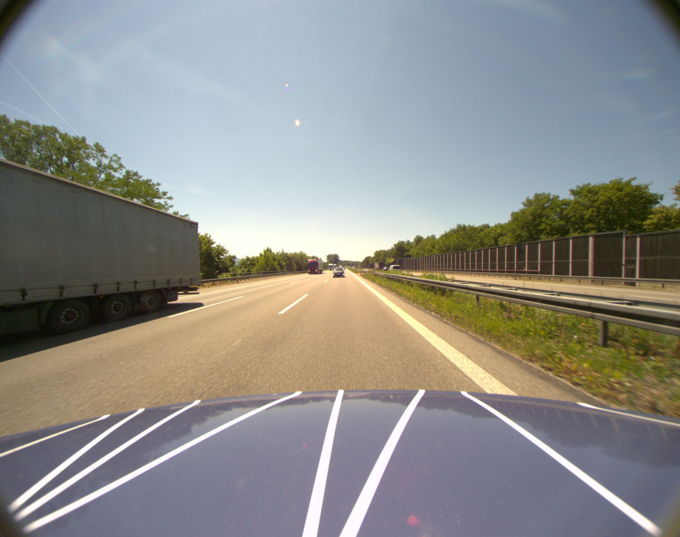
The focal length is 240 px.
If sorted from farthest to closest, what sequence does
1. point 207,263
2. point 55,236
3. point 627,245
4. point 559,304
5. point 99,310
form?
point 207,263 > point 627,245 > point 99,310 > point 55,236 > point 559,304

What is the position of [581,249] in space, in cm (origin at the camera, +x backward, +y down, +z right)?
(-2418, -220, 2429)

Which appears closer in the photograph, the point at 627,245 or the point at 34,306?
the point at 34,306

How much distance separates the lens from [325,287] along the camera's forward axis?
19651mm

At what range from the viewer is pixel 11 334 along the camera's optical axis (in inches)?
205

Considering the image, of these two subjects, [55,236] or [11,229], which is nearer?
[11,229]

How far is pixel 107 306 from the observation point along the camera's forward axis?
24.6ft

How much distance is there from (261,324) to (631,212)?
3918 centimetres

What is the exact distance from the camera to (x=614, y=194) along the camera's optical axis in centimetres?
2637

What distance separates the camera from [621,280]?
1942 cm

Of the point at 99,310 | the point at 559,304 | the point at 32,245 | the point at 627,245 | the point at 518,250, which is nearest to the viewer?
the point at 559,304

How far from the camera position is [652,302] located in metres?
10.6

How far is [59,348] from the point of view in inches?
216

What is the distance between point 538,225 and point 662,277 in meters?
14.1

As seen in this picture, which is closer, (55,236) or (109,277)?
(55,236)

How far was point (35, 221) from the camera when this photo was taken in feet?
18.5

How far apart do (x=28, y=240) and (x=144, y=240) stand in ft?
10.6

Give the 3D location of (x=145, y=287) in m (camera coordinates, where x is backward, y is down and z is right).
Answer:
(-8.66, 0.61, -7.10)

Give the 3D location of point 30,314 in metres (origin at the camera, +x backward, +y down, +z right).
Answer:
(-5.74, 1.03, -7.49)

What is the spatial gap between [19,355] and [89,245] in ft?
10.1

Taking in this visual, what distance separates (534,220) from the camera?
3142cm

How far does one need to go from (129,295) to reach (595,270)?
34.7 metres

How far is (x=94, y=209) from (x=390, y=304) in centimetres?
1028
